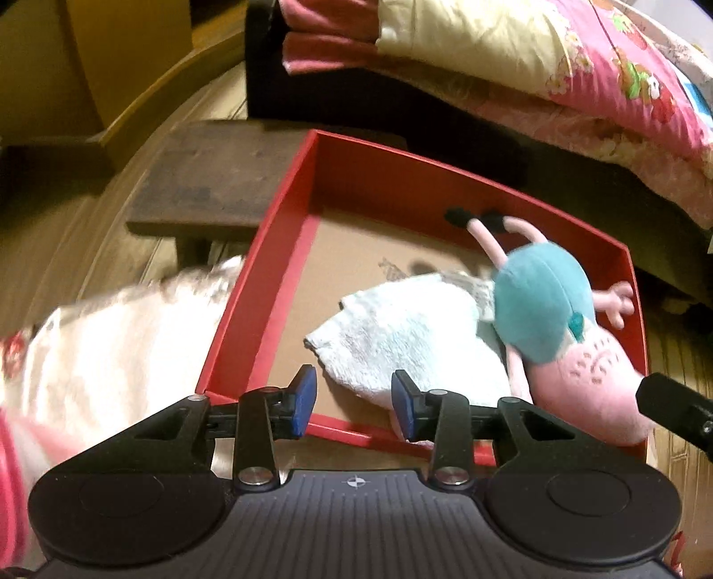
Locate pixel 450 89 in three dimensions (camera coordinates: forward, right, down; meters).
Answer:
(0.273, 0.094, -0.210)

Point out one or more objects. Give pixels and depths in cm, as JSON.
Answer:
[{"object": "red box", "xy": [262, 267], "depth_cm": 18.0}, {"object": "teal dress", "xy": [547, 312], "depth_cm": 17.0}, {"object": "white patterned tablecloth", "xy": [102, 338], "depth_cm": 18.7}, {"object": "pale green towel", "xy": [402, 328], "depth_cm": 18.9}, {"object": "low dark bench", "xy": [215, 178], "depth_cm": 27.4}]

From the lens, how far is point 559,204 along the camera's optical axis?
388 mm

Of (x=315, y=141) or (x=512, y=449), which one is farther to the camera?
(x=315, y=141)

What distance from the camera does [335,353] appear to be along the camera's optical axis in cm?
19.9

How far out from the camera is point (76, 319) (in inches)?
7.32

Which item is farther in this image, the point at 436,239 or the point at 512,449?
the point at 436,239

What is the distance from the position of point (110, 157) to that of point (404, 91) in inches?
22.44

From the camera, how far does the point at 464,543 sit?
1.67 inches

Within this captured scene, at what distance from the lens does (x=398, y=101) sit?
29.9 cm

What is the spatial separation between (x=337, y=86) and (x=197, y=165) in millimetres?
161

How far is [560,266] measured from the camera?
0.582ft

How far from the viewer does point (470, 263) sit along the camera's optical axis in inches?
10.15

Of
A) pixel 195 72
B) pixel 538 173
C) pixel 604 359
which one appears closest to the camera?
pixel 604 359

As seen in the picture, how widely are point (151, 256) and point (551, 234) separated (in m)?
0.569

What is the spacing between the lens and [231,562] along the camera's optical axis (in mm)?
37

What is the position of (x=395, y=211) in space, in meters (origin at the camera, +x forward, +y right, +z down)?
(0.255, 0.031, -0.070)

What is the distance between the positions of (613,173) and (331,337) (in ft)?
1.360
